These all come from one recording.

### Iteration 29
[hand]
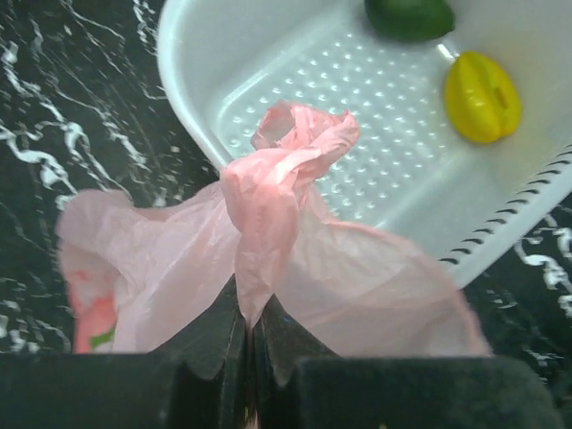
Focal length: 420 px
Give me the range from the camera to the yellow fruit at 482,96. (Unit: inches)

The yellow fruit at 482,96 sits about 16.3 in away.


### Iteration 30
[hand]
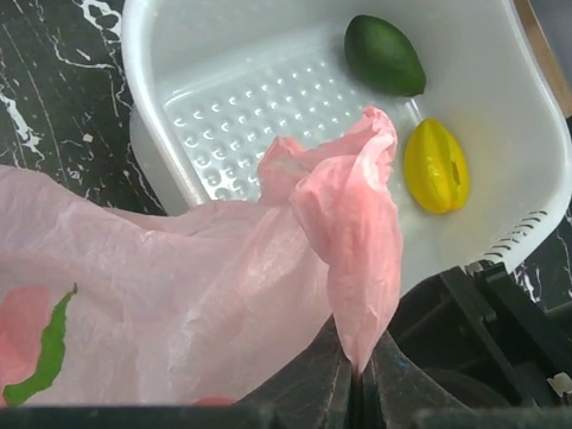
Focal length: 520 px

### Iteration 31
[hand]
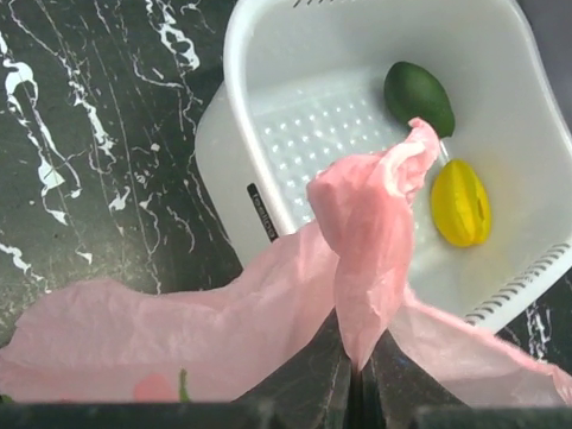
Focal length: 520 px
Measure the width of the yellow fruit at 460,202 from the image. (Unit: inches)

2.5 in or so.

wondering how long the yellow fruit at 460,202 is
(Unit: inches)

It's 3.9 in long.

